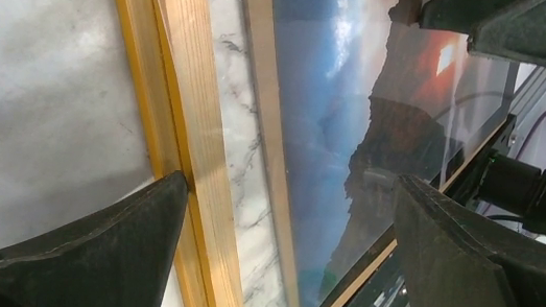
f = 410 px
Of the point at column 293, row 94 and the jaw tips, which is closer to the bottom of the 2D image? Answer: the jaw tips
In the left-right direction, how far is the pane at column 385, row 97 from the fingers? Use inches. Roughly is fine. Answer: 2 inches right
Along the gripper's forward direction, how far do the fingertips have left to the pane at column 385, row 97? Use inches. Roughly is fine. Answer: 4 inches
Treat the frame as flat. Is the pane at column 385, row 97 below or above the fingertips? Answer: above
